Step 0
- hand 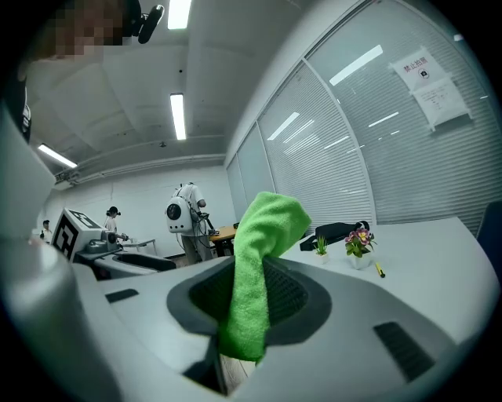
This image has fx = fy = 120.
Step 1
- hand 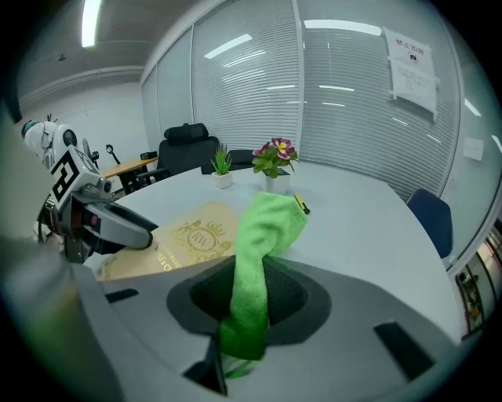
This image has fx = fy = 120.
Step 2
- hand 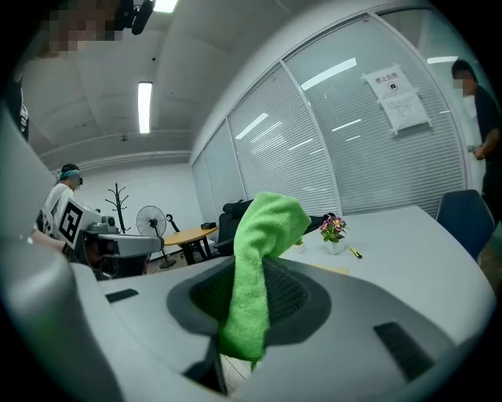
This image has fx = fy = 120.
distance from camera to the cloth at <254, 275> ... 0.3 feet
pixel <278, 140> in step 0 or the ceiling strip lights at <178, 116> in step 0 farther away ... the ceiling strip lights at <178, 116> in step 0
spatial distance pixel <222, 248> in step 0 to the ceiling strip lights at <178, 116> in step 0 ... 7.9 feet
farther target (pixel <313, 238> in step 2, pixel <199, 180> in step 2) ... pixel <199, 180> in step 2
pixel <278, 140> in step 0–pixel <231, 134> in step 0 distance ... 6.2 feet
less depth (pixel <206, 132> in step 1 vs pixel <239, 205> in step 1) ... pixel <239, 205> in step 1
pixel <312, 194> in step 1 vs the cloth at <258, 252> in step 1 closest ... the cloth at <258, 252> in step 1
